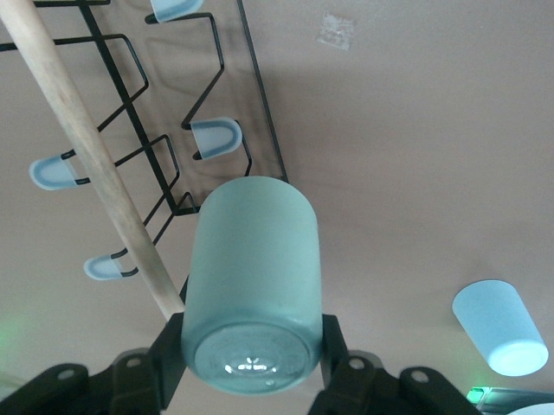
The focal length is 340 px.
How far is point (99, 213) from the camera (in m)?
0.388
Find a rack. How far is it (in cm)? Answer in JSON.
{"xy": [149, 145], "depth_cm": 32.8}
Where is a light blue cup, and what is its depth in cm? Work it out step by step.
Pixel: (501, 327)
Edges: (474, 345), (528, 312)
Span in pixels = sqrt((528 - 474)^2 + (345 - 312)^2) = 63 px
Real span: about 6.8 cm
Depth = focal length * real span / span in pixels = 340 * 6.8 / 63 = 36.7 cm
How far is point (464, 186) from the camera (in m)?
0.340
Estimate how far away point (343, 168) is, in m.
0.339
